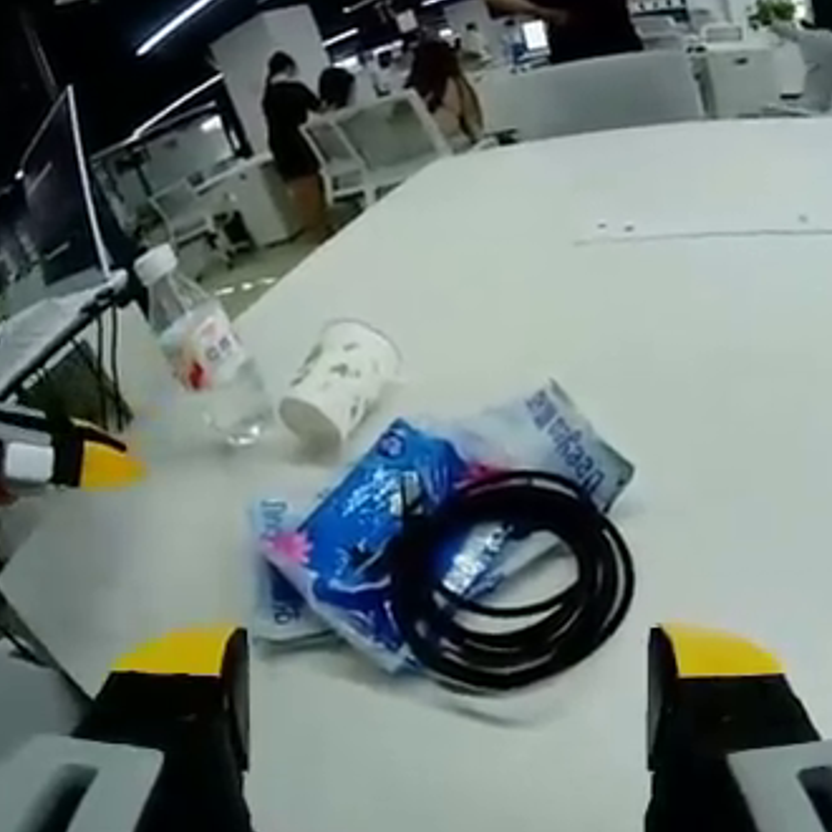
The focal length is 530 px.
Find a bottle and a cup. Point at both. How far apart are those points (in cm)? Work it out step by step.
Bottle: at (202, 349), depth ≈ 37.9 cm
Cup: at (354, 361), depth ≈ 38.1 cm
Gap in the image plane ≈ 12.0 cm
Depth gap = 38.1 − 37.9 = 0.2 cm
Total distance = √(gap in the image plane² + depth gap²) = √(12.0² + 0.2²) = 12.0 cm
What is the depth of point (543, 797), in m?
0.16
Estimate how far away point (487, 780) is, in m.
0.17
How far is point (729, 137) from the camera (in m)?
0.74
